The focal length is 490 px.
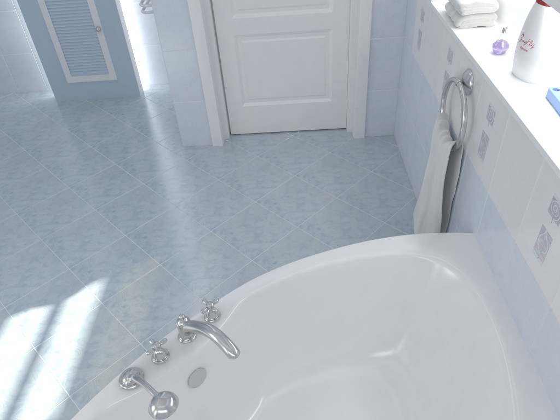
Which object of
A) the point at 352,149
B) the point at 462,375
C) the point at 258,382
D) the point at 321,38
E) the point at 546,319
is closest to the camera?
the point at 546,319

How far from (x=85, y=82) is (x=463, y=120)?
3122 mm

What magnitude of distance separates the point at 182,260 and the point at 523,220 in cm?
162

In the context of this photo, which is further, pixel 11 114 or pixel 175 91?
pixel 11 114

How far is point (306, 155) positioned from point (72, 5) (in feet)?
6.67

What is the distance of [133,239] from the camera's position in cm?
264

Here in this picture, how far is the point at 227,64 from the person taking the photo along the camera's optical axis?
10.1ft

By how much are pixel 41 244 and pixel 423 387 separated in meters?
2.07

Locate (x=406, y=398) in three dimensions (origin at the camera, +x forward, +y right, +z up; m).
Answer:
(1.82, 0.47, -0.70)

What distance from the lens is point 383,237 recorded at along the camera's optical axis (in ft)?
8.30

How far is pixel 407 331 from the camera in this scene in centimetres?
190

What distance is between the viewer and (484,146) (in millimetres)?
1727

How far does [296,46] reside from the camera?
3.00 metres

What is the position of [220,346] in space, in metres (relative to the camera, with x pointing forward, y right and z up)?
(1.33, -0.16, -0.38)

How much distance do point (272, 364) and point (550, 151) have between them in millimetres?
1208

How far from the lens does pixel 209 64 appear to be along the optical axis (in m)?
2.93

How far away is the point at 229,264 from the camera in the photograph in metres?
2.45

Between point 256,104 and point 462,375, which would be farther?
point 256,104

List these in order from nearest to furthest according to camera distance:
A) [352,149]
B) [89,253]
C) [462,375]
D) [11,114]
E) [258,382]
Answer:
[462,375]
[258,382]
[89,253]
[352,149]
[11,114]

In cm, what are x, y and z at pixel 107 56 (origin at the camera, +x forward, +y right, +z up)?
(373, -132, 118)

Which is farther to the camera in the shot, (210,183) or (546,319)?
(210,183)

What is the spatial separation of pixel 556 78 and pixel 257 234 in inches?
60.9

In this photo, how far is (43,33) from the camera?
3624mm
